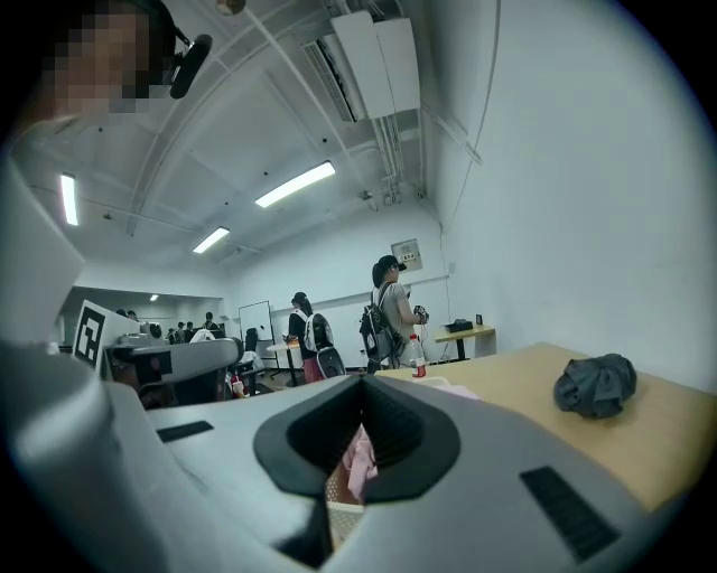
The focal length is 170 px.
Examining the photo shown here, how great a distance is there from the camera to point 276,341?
11.949ft

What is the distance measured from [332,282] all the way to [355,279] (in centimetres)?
49.7

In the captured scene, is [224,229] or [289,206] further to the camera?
[289,206]

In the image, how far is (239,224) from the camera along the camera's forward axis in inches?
121.53

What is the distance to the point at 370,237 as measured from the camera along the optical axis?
10.399 ft

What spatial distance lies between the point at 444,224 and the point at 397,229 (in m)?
0.859

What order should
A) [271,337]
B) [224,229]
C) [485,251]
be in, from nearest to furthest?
[485,251] < [224,229] < [271,337]

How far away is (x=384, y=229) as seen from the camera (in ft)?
10.161

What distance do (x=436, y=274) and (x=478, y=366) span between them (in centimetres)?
228.5

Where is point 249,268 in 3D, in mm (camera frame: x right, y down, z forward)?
(-3001, -563, 4051)

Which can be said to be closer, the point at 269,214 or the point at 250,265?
the point at 269,214

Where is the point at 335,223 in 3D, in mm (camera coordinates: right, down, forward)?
(-530, -1380, 3387)

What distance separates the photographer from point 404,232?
9.782 feet

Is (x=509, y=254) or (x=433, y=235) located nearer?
(x=509, y=254)

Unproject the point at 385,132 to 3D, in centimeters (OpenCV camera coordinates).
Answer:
(30.9, -193.2, 163.2)

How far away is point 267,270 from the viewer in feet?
12.608

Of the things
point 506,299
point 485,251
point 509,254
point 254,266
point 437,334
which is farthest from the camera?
point 254,266

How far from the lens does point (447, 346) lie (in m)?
2.592

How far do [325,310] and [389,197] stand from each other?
2.574 metres

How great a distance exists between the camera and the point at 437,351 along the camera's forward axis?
263.6 cm

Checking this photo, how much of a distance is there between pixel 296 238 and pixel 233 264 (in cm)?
240.7

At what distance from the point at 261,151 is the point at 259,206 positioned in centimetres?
118.4

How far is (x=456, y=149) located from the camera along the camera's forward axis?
122.2 cm
